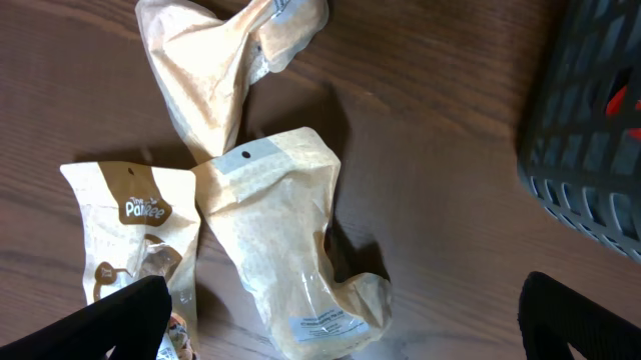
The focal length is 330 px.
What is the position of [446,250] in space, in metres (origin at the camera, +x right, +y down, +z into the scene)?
(0.118, 0.067, 0.309)

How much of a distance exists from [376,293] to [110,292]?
267mm

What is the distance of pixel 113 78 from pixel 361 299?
311 millimetres

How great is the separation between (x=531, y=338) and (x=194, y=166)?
30.0 centimetres

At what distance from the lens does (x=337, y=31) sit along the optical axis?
296 millimetres

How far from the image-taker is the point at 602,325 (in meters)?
0.060

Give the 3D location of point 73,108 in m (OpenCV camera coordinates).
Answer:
(-0.247, -0.071, 0.319)

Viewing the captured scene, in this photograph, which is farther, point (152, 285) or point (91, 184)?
point (91, 184)

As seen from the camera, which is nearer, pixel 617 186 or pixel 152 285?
pixel 152 285

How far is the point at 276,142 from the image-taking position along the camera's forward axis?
0.842 ft

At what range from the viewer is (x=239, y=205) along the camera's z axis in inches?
11.70

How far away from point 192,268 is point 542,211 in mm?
340

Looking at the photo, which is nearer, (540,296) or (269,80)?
(540,296)

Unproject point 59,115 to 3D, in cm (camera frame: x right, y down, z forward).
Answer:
(-26.2, -6.5, 32.1)

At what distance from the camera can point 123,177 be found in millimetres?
302

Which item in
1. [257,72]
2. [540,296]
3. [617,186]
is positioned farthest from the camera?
[257,72]

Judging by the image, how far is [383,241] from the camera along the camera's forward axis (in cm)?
31.2

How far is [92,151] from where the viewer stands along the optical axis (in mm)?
322

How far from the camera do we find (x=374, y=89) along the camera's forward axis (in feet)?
0.980

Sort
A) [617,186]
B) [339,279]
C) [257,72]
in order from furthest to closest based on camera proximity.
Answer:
[339,279]
[257,72]
[617,186]

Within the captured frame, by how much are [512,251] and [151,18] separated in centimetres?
38.0

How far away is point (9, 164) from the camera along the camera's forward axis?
33.0 cm

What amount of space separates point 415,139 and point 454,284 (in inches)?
5.71
